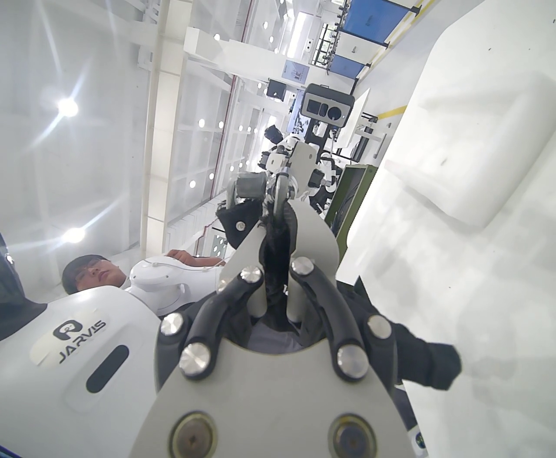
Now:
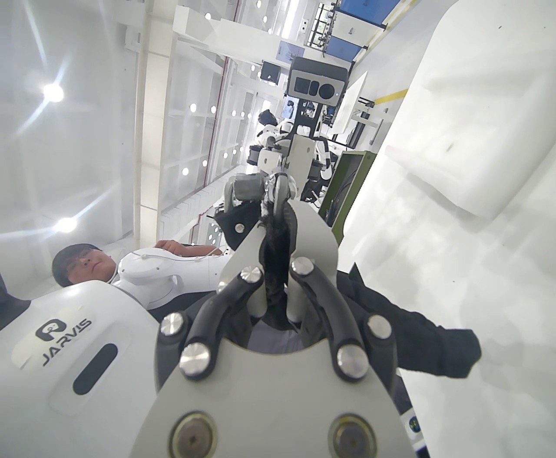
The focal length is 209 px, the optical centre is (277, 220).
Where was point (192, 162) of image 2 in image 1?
[199, 175]
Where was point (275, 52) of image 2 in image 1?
[281, 71]
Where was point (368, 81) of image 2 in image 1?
[371, 97]
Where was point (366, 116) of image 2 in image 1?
[370, 131]
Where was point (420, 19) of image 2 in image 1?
[421, 37]
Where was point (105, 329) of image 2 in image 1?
[118, 331]
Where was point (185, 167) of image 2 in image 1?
[192, 180]
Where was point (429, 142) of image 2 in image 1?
[425, 156]
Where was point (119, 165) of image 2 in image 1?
[128, 177]
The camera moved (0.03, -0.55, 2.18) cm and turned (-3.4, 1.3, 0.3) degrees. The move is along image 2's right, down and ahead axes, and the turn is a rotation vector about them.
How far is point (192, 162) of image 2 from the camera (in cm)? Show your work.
Match in image 1: (199, 175)
Lens distortion: small
Without the rotation = (199, 175) rotated by (3.4, -1.3, -0.3) degrees = (192, 162)
Parallax in x = 192 - 192 = 0 px, too small to triangulate
Estimated depth ≈ 565.7 cm
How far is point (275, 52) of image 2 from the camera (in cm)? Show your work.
Match in image 1: (281, 71)
Lens distortion: too large to triangulate
Estimated depth ≈ 435.0 cm
